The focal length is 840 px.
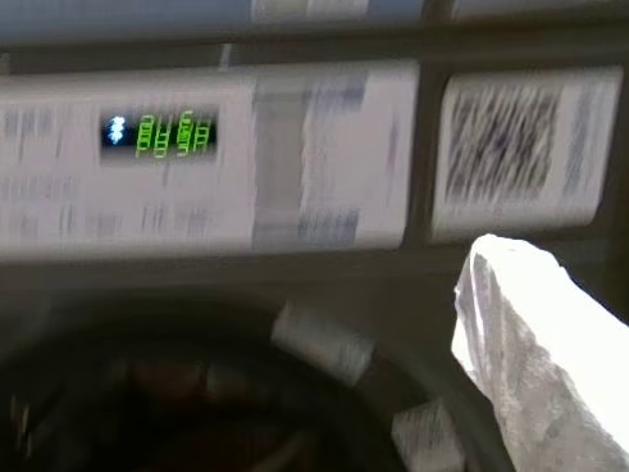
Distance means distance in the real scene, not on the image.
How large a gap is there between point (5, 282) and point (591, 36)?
351 mm

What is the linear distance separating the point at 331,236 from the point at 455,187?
0.243 ft

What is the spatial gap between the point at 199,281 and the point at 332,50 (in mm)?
153

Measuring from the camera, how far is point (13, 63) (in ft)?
1.420

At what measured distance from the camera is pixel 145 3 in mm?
433

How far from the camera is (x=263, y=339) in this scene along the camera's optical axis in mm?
542

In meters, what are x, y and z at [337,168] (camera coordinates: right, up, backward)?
(0.010, 0.038, -0.487)

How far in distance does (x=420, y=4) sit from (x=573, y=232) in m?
0.169

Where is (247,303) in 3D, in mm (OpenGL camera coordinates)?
(-43, -41, -522)

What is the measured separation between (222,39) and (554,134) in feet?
0.633

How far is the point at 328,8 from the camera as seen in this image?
0.450 m

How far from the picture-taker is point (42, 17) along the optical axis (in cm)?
42.6

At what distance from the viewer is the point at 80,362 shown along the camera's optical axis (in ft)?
1.759

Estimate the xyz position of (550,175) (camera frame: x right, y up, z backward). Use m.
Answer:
(0.128, 0.034, -0.517)

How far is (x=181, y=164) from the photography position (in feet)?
1.540

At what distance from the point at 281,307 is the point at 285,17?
6.88 inches

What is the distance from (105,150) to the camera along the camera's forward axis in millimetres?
459

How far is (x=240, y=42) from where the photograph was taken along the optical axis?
44.9 centimetres
